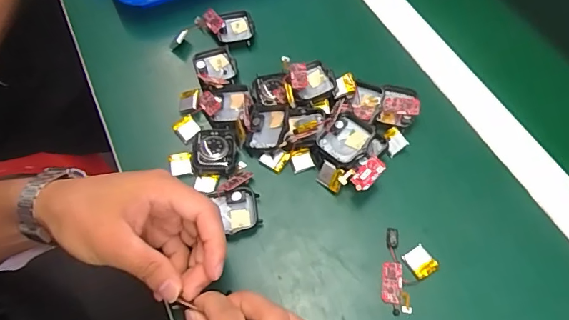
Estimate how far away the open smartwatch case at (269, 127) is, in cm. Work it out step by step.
Opposite edges: (261, 105), (261, 153)
Real span ~ 4.2 cm
Apparent span = 153 - 105 = 48 px
Focal length ~ 440 px
Depth = focal length * real span / apparent span = 440 * 4.2 / 48 = 38.5 cm
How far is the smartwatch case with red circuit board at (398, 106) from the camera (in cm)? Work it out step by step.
Opposite edges: (382, 103), (420, 111)
Real span ~ 3.6 cm
Apparent span = sqrt((420 - 382)**2 + (111 - 103)**2) = 39 px
Depth = focal length * real span / apparent span = 440 * 3.6 / 39 = 40.6 cm
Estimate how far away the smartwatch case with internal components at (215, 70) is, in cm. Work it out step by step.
Opposite edges: (196, 74), (236, 64)
Real span ~ 4.1 cm
Apparent span = sqrt((236 - 196)**2 + (74 - 64)**2) = 41 px
Depth = focal length * real span / apparent span = 440 * 4.1 / 41 = 44.0 cm
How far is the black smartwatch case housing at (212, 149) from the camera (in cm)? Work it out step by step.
Opposite edges: (214, 129), (214, 174)
Real span ~ 3.9 cm
Apparent span = 174 - 129 = 45 px
Depth = focal length * real span / apparent span = 440 * 3.9 / 45 = 38.1 cm
